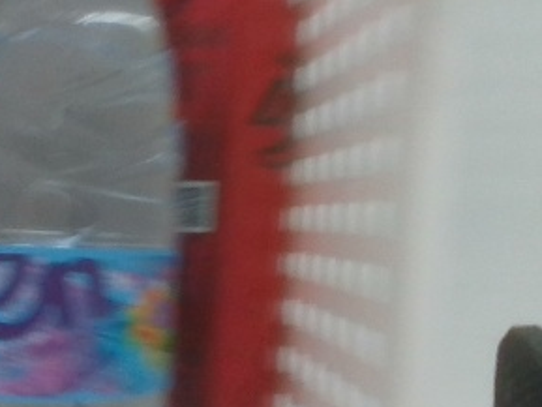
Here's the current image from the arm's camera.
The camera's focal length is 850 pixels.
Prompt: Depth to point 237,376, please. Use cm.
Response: 27.5

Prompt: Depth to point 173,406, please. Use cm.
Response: 26.8

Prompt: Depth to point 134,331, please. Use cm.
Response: 21.0

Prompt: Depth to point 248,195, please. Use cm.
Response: 27.4

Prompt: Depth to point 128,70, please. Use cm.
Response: 21.3

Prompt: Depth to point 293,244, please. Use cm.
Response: 27.7

